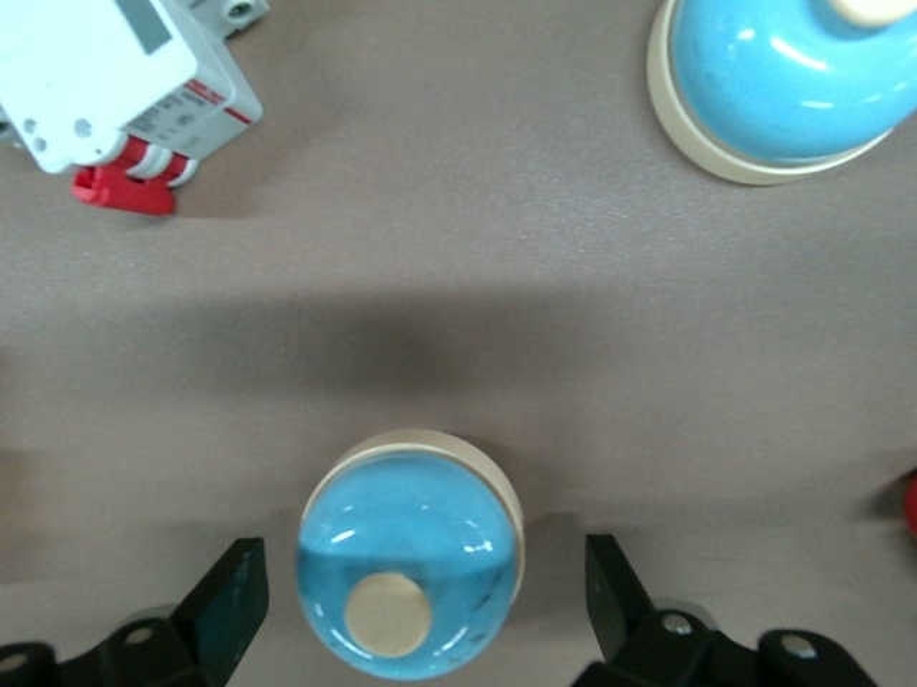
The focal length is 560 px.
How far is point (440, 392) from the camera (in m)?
0.159
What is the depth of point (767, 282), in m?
0.148
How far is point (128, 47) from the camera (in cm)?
12.0
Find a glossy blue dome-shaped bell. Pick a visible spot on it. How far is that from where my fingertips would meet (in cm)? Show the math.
Where the fingertips would meet: at (425, 547), depth ≈ 16.4 cm
Glossy blue dome-shaped bell: at (409, 566), depth ≈ 13.1 cm
Ahead = object depth − fingertip depth = 13.1 − 16.4 = -3.3 cm
Right of the fingertips ≈ -0.2 cm
Down from the fingertips ≈ -0.8 cm
Total distance = √(ahead² + right² + down²) = √((-3.3)² + (-0.2)² + (-0.8)²) = 3.4 cm
